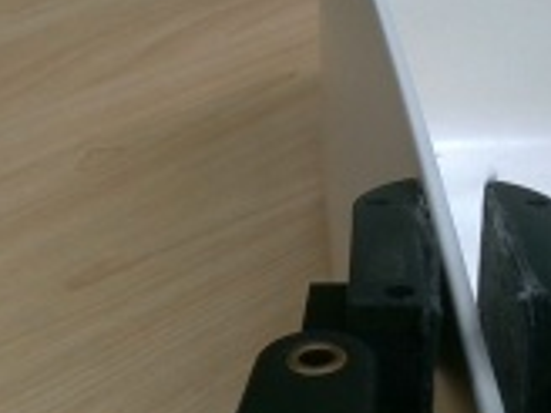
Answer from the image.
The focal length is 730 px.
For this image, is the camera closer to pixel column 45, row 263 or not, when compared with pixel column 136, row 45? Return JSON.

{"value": true}

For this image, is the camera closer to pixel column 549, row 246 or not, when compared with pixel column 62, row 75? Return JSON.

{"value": true}

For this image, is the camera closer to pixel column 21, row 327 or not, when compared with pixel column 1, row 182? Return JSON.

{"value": true}

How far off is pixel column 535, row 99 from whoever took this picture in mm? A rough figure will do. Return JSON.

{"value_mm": 296}

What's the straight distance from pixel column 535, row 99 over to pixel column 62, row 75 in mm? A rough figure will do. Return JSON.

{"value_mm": 219}

